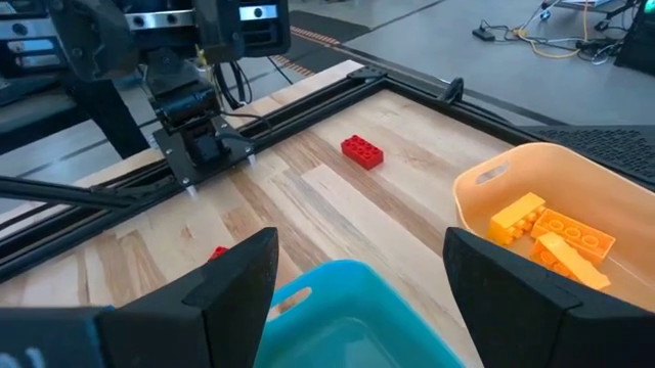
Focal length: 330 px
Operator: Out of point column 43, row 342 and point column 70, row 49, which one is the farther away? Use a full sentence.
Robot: In terms of distance to the camera, between point column 43, row 342 and point column 70, row 49 the larger belongs to point column 70, row 49.
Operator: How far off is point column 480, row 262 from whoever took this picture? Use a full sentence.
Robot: Relative to the camera, point column 480, row 262 sits at a depth of 84 mm.
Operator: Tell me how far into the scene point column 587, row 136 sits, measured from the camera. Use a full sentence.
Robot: Along the camera's viewing axis, point column 587, row 136 is 872 mm out.
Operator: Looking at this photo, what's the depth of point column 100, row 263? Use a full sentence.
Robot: Measured from the camera, point column 100, row 263 is 435 mm away.
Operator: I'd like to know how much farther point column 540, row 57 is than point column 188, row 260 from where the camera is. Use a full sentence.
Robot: The distance from the camera to point column 540, row 57 minus the distance to point column 188, row 260 comes out to 1976 mm.
